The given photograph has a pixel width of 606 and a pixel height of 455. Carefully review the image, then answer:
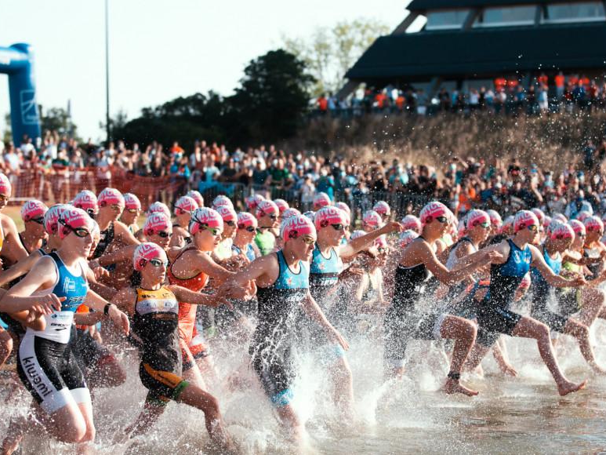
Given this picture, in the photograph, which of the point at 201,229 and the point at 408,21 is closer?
the point at 201,229

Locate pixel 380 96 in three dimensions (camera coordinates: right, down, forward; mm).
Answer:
(3121, -5251, 38256)

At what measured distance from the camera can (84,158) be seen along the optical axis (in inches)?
1011

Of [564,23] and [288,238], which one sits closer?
[288,238]

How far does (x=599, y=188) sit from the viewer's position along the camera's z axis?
849 inches

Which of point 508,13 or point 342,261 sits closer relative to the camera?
point 342,261

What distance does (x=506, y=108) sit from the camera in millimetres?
34616

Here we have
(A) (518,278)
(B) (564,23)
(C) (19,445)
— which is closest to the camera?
(C) (19,445)

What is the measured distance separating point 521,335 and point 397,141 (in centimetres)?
3420

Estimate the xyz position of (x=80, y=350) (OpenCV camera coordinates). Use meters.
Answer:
(-1.70, 0.94, 7.25)

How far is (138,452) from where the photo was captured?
7061 mm

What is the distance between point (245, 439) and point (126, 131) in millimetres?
37757

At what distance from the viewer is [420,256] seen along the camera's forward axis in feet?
29.7

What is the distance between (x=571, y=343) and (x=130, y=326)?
7140mm

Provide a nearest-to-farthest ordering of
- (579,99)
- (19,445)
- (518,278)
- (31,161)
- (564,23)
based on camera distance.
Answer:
(19,445) → (518,278) → (31,161) → (579,99) → (564,23)

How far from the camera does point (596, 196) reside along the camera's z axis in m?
21.0

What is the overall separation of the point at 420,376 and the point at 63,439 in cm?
499

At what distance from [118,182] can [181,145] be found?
19.5 m

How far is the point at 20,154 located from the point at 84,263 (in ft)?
60.5

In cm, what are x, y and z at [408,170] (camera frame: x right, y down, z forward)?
(255, -138, 2314)

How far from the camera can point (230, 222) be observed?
29.4 ft

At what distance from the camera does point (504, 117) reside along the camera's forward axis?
3468 cm

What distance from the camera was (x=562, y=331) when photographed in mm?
10540
